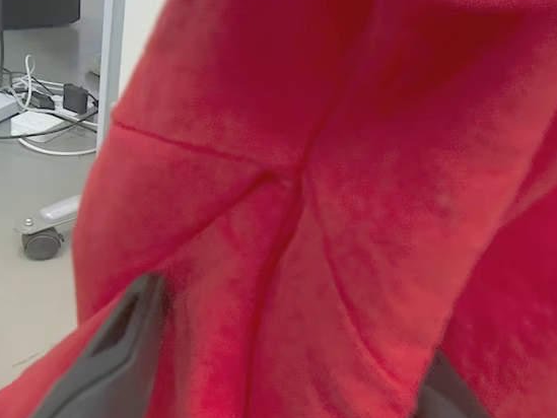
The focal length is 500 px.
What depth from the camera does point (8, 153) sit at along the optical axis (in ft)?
3.638

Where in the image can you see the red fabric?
(334, 206)

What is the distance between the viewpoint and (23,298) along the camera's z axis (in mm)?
750

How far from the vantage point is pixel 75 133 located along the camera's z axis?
1.252 meters

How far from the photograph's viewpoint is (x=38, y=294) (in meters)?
0.765

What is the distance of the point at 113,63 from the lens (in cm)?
83.9

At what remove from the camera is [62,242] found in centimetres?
84.6

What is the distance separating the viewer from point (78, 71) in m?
1.660
